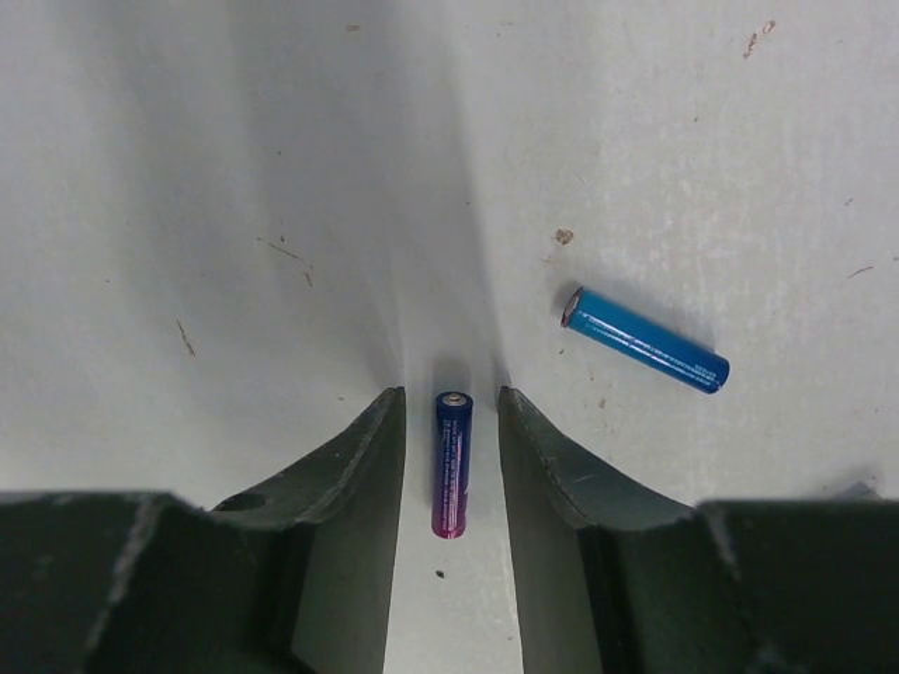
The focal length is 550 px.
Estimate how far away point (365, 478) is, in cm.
9.2
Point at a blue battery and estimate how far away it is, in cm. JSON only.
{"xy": [592, 315], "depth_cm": 13.3}
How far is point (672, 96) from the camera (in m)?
0.123
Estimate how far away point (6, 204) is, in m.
0.140
